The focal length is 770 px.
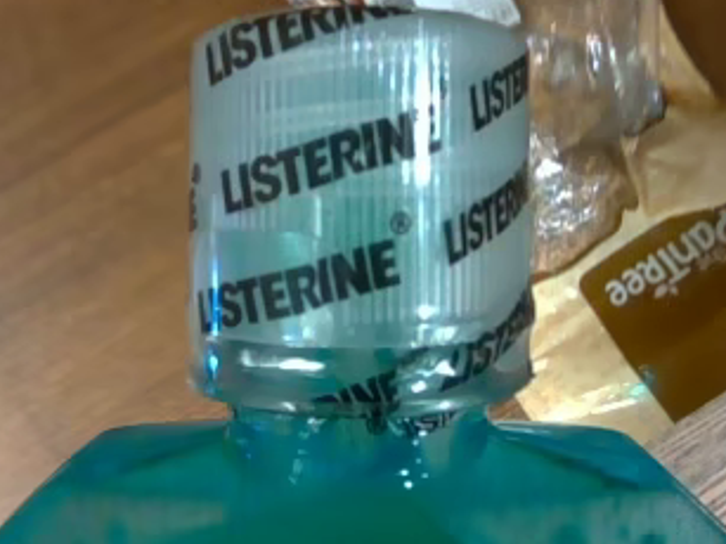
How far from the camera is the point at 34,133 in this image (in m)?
0.292

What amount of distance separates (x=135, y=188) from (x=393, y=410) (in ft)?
0.813

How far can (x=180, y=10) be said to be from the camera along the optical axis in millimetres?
295

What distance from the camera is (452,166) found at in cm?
7.4

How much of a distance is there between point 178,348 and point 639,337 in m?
0.177

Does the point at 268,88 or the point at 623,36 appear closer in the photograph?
the point at 268,88

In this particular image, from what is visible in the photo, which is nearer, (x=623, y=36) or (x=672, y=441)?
(x=623, y=36)

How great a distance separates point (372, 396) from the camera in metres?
0.071

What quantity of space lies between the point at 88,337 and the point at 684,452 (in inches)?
9.90

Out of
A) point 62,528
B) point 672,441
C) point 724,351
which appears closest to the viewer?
point 62,528

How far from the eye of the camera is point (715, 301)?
0.275m

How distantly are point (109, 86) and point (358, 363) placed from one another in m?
0.256

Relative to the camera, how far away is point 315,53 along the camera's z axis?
7.2 cm

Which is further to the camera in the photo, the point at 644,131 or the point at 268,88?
the point at 644,131

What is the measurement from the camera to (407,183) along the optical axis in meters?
0.072

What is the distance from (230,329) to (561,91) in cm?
23.0

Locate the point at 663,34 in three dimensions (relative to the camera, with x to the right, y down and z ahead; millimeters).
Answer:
(114, -90, 291)

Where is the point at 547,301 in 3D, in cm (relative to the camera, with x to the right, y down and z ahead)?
(7.3, 1.2, 30.2)

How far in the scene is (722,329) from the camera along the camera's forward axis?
0.892 ft

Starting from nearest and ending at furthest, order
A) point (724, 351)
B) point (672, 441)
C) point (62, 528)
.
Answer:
point (62, 528) → point (724, 351) → point (672, 441)

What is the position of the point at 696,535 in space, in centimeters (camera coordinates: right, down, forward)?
(3.0, 2.4, 6.9)

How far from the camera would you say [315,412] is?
0.071 m
